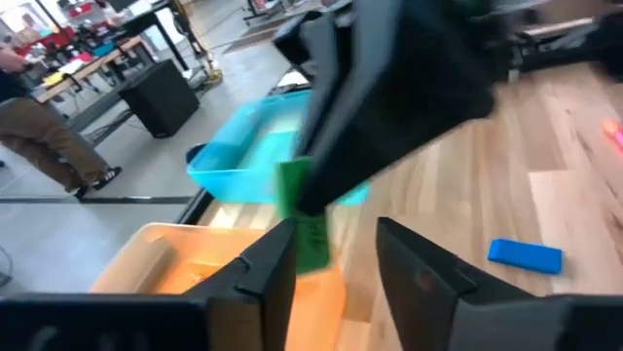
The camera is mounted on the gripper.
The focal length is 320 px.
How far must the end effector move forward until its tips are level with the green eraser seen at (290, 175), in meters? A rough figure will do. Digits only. 0.01
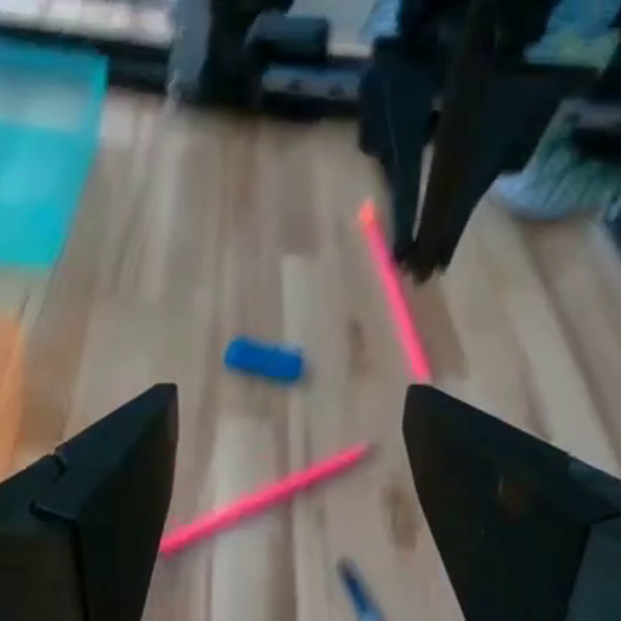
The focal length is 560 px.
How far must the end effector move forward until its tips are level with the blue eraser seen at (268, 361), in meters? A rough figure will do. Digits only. 0.23
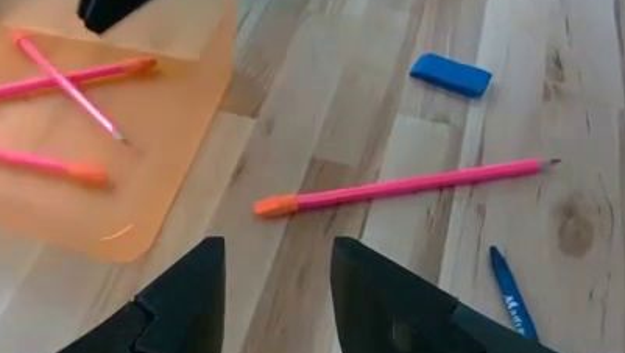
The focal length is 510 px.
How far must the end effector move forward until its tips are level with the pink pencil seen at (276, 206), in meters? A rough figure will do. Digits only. 0.18
